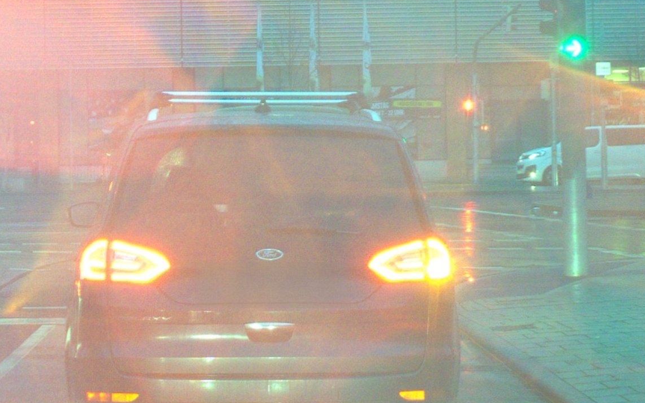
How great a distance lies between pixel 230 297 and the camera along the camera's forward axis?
26.9 feet

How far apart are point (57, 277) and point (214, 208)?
28.9 inches

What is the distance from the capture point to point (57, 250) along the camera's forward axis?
8.29 m

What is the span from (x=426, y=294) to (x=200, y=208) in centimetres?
104

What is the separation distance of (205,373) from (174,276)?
0.43 metres

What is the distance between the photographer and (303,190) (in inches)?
325

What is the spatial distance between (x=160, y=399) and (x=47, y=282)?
685 mm

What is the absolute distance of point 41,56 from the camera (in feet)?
249

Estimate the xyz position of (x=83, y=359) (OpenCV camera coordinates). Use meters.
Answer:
(-1.02, 0.67, 8.25)

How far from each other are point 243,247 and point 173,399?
70 centimetres

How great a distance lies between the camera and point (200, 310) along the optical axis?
8.22 m

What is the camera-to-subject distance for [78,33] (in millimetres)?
75774

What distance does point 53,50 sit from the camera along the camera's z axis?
248 feet

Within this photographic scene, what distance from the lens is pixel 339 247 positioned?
8.29 metres

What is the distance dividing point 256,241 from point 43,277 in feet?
3.04

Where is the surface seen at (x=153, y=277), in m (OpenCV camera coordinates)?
(-0.72, 0.32, 8.28)

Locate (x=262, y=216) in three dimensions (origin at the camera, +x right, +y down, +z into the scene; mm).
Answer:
(-257, 65, 8262)

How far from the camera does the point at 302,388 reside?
8.24 metres
